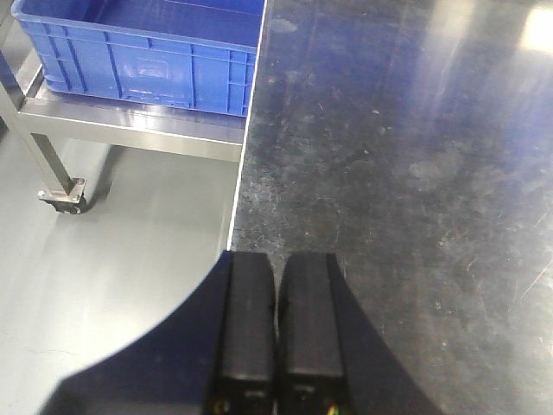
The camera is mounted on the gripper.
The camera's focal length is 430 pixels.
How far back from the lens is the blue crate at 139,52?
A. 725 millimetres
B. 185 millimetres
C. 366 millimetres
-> A
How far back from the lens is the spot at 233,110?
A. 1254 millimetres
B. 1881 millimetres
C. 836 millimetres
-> C
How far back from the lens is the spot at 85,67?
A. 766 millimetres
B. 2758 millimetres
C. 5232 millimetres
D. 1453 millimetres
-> A
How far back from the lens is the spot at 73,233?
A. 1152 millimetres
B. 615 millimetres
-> A
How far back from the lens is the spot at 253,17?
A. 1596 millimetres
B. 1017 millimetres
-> B
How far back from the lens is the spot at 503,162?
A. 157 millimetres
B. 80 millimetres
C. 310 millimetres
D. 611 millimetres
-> C
